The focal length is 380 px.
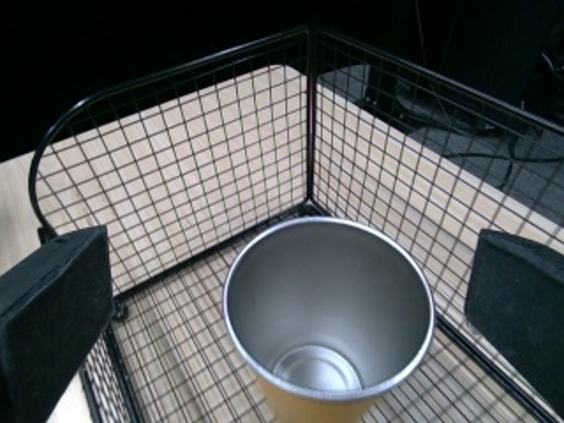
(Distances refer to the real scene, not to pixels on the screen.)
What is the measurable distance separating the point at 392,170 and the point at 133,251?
0.258 metres

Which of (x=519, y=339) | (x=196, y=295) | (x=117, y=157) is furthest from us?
(x=117, y=157)

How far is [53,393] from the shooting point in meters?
0.064

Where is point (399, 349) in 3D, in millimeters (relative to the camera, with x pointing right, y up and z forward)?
(57, -67, 191)

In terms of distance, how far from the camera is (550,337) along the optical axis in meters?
0.073

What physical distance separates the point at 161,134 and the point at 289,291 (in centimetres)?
31.4

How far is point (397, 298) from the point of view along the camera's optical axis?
19.0 cm

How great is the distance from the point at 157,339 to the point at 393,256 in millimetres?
183

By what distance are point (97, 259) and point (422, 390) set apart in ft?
0.768

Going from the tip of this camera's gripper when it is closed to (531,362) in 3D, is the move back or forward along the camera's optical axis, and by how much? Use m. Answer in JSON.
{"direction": "back", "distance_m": 0.035}

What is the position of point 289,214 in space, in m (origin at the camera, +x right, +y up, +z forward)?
(0.006, -0.002, 0.351)

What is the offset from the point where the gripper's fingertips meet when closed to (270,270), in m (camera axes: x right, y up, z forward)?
(-0.005, -0.022, 0.089)

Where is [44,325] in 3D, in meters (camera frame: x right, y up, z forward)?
(-0.040, -0.019, 0.061)

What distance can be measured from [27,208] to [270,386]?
35.4 centimetres

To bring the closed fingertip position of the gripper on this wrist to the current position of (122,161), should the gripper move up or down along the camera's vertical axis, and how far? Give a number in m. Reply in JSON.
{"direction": "up", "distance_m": 0.067}

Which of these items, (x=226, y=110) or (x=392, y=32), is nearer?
(x=226, y=110)

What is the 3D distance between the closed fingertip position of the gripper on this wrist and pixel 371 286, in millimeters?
109

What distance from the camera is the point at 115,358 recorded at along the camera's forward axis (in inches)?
10.18

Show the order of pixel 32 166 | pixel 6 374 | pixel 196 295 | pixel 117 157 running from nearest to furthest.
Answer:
pixel 6 374 < pixel 32 166 < pixel 196 295 < pixel 117 157

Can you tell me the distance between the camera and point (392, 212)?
1.143 feet

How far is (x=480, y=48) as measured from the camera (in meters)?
1.402

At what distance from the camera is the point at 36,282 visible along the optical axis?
0.199 feet

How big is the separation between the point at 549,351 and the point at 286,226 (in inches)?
4.93

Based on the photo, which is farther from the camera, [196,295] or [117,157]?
[117,157]

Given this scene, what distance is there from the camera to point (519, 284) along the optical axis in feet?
0.263

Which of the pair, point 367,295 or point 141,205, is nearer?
point 367,295

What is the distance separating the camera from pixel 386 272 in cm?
19.1
